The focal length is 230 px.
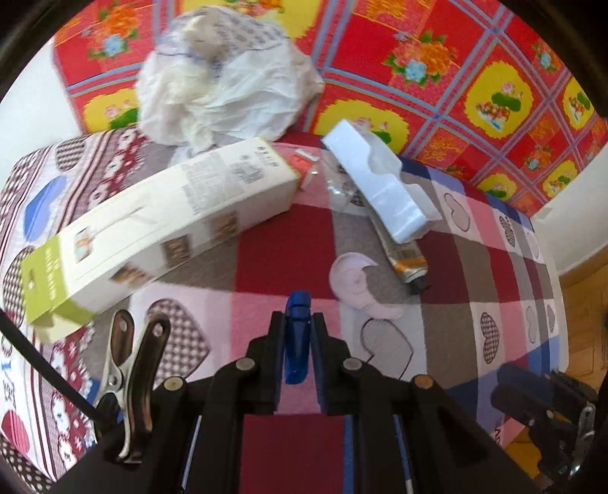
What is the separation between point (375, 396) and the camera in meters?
0.061

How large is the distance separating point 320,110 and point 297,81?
0.261 feet

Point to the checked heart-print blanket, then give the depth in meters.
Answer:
[475,266], 0.214 meters

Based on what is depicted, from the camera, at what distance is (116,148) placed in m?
0.178

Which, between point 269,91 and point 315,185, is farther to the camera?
point 315,185

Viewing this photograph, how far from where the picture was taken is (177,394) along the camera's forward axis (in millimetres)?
60

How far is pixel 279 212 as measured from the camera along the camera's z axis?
0.177 metres

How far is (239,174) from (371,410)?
14.5cm

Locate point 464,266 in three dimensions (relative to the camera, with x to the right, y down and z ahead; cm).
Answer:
(18.7, 0.7, 20.9)

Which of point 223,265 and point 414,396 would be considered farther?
point 223,265

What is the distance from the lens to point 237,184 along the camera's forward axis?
139 millimetres

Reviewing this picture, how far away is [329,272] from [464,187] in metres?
0.279

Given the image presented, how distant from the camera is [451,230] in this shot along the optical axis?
8.89 inches

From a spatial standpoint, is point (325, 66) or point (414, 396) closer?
point (414, 396)

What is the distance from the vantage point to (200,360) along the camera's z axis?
129mm

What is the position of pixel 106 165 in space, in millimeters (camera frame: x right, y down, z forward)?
(-197, -98, 170)

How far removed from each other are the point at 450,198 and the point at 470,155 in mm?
88

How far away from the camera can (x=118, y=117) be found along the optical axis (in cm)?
17.9
